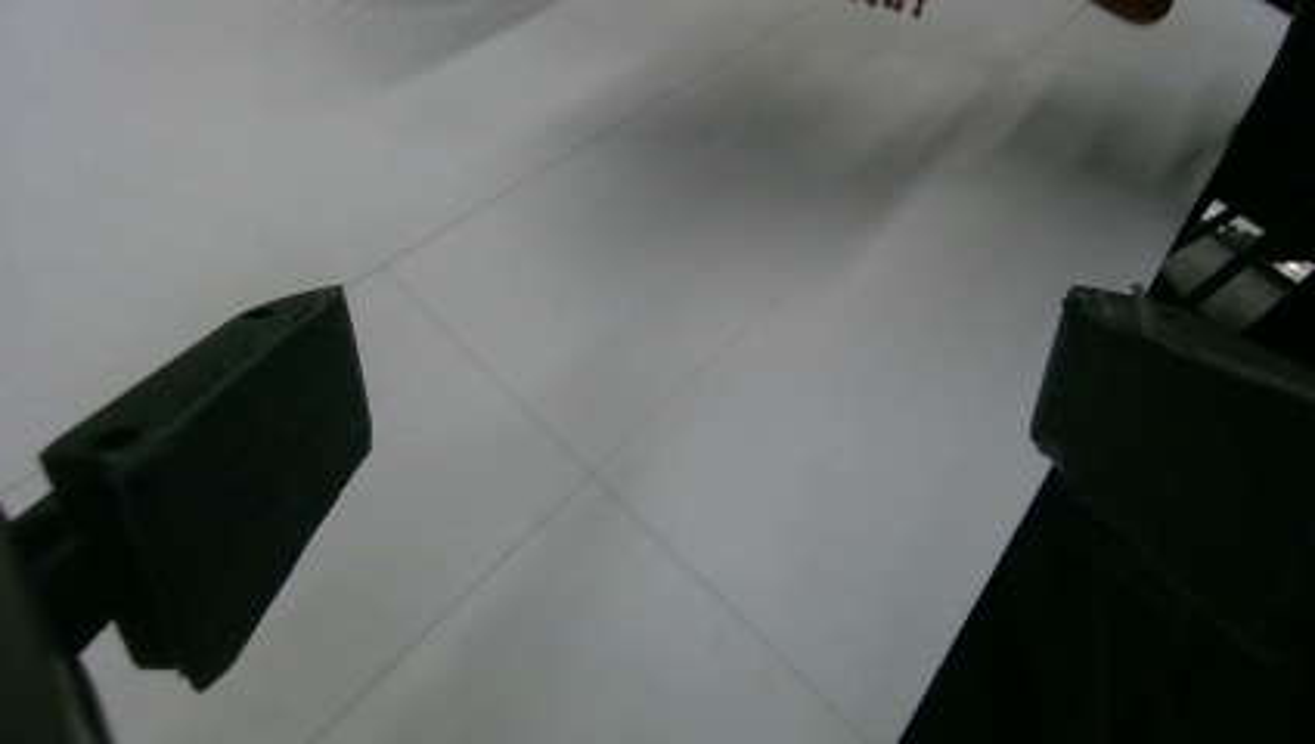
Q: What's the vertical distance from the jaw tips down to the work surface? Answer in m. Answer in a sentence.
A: The tool tip's height over the work surface is 0.094m.
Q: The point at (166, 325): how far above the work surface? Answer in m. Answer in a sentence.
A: Measured up from the work surface, the point at (166, 325) is at 0.000m.
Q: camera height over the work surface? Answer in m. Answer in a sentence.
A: The camera is 0.183m above the work surface.
